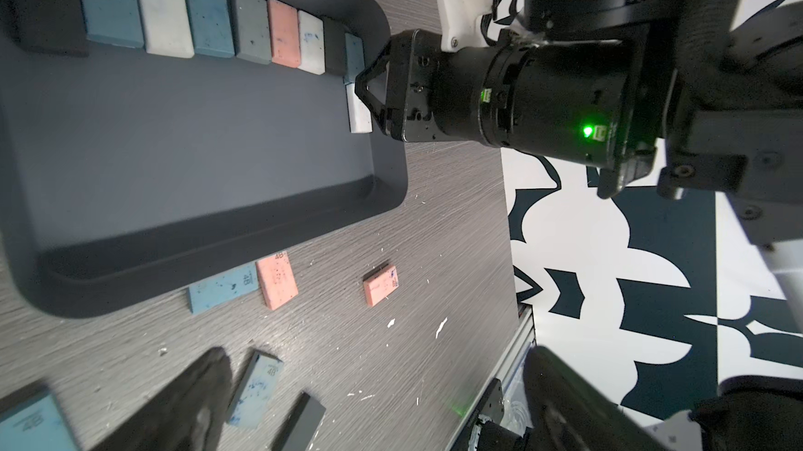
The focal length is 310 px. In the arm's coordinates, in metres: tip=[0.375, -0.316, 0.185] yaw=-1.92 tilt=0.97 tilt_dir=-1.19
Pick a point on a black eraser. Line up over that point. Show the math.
Black eraser: at (50, 4)
Spot straight below the gripper: (197, 294)
Gap right in the picture ≈ -0.078 m
Gap up in the picture ≈ 0.144 m
Picture right, in the arm's axes = (cos(yaw), sin(yaw)) = (cos(-1.92), sin(-1.92)) = (-0.342, -0.940)
Picture up, in the arm's axes = (-sin(yaw), cos(yaw)) = (0.940, -0.342)
Move = gap right × picture right + gap up × picture up = -0.078 × (-0.342, -0.940) + 0.144 × (0.940, -0.342) = (0.162, 0.024) m
New position = tip + move = (0.375, -0.316) + (0.162, 0.024) = (0.537, -0.292) m
Length of the move = √(0.162² + 0.024²) = 0.164 m
Lined up already (within 0.02 m)? 0.164 ≥ 0.02, so no
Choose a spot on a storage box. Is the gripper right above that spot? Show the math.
Storage box: at (190, 256)
Spot straight below the gripper: (197, 294)
Gap right in the picture ≈ -0.005 m
Gap up in the picture ≈ 0.024 m
Picture right, in the arm's axes = (cos(yaw), sin(yaw)) = (cos(-1.92), sin(-1.92)) = (-0.342, -0.940)
Picture up, in the arm's axes = (-sin(yaw), cos(yaw)) = (0.940, -0.342)
Move = gap right × picture right + gap up × picture up = -0.005 × (-0.342, -0.940) + 0.024 × (0.940, -0.342) = (0.024, -0.004) m
New position = tip + move = (0.375, -0.316) + (0.024, -0.004) = (0.399, -0.320) m
Length of the move = √(0.024² + (-0.004)²) = 0.024 m
Lined up (within 0.02 m)? 0.024 ≥ 0.02, so no
